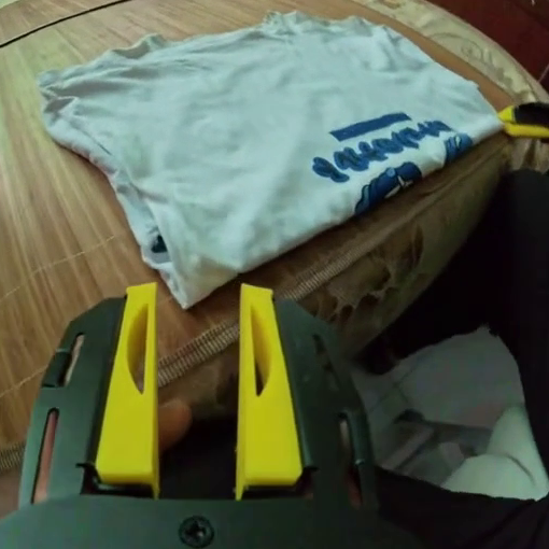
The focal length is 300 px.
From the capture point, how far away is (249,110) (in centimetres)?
36.3

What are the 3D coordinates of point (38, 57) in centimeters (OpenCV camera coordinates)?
(-45.1, -47.4, 40.5)

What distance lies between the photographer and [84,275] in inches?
8.84

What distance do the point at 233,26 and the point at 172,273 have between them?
0.601 meters

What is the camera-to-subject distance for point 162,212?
24.5 centimetres

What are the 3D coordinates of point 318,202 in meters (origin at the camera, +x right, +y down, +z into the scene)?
(0.044, -0.070, 0.298)

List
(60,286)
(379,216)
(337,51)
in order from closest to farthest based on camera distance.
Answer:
1. (60,286)
2. (379,216)
3. (337,51)

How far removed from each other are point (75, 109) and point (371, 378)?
1.006 meters

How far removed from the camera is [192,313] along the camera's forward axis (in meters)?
0.228

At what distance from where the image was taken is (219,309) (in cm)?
23.4

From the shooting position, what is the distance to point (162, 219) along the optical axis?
0.239 meters

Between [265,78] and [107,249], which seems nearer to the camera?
[107,249]

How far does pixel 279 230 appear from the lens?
275mm

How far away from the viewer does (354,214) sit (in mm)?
295

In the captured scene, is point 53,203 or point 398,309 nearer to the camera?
point 53,203

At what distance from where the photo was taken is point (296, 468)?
6.3 cm

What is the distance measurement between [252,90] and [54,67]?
0.388m

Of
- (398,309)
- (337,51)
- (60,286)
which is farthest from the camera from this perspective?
(337,51)

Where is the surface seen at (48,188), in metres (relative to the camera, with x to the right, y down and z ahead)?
(-0.238, -0.099, 0.261)

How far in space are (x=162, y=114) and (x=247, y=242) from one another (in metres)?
0.216

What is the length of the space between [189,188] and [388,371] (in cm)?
84.6

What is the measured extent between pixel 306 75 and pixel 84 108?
33.3 centimetres

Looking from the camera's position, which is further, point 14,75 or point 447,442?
point 447,442
